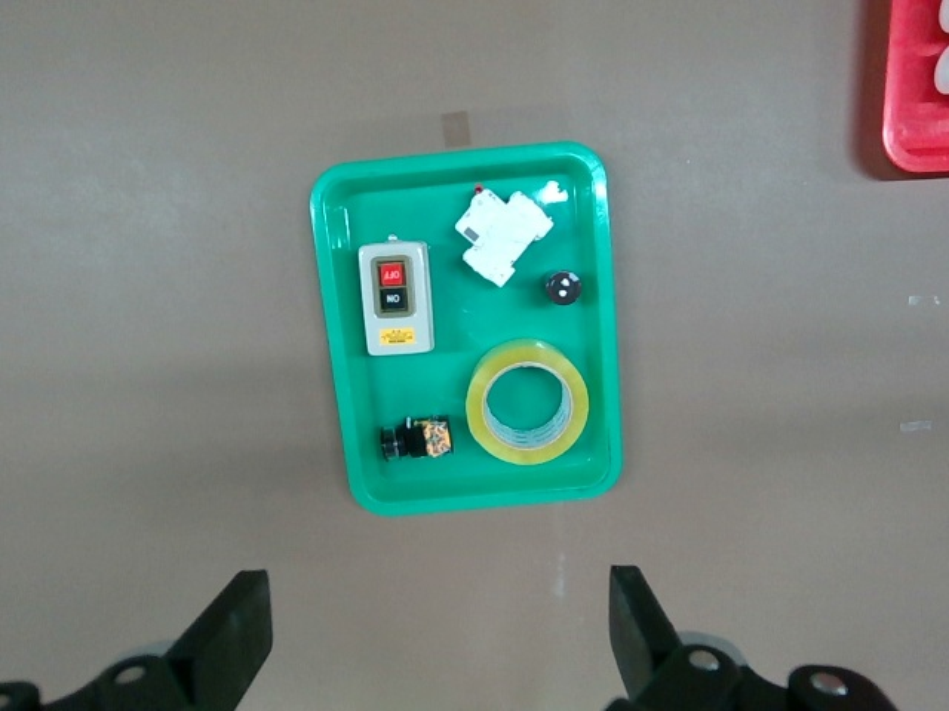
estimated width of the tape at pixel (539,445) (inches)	4.3
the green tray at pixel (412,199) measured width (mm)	260
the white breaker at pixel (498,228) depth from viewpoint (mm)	505
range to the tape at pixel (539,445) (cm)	53.5
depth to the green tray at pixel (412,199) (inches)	20.9
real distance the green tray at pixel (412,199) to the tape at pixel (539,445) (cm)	25.6
